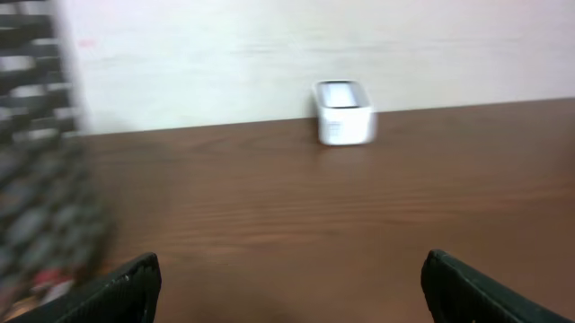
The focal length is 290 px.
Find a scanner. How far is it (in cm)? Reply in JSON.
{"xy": [342, 125], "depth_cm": 51.0}
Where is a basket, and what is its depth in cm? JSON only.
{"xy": [40, 206], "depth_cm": 20.7}
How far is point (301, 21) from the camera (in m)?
0.531
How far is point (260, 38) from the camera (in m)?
0.530
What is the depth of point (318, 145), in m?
0.525
